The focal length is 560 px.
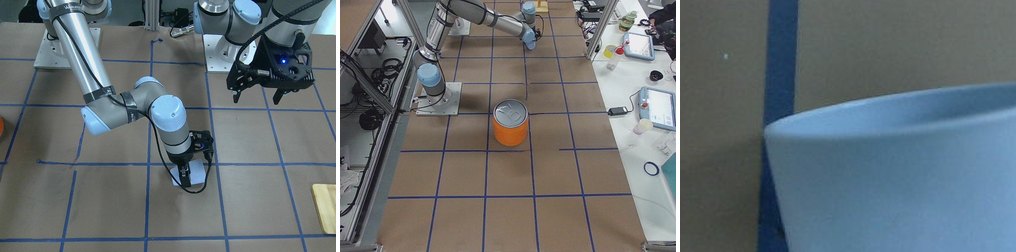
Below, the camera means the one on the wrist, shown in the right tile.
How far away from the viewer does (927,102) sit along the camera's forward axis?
0.619 feet

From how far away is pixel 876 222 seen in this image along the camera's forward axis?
6.18 inches

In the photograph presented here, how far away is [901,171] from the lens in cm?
15.5

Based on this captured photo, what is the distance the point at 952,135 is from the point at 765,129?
2.52 inches

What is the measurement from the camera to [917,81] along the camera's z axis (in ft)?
0.631

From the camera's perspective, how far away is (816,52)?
0.191 metres

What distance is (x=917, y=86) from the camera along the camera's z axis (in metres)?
0.192

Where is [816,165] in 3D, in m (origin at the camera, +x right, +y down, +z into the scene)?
(-0.009, 0.011, 0.163)

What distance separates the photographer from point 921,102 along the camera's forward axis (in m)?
0.189

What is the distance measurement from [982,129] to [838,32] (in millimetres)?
64

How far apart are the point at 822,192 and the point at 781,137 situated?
0.86 inches

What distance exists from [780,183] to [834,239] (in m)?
0.027

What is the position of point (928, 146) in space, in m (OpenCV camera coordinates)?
(0.022, 0.006, 0.154)

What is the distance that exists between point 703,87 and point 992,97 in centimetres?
9.7

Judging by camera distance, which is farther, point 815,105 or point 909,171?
point 815,105

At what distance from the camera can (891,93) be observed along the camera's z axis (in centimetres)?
19.2

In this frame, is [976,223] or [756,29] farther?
[756,29]

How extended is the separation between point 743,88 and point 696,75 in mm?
16

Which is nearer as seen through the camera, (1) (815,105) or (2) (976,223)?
(2) (976,223)

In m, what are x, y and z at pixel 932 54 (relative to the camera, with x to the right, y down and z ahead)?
(0.029, -0.025, 0.193)

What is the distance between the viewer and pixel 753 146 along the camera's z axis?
189mm
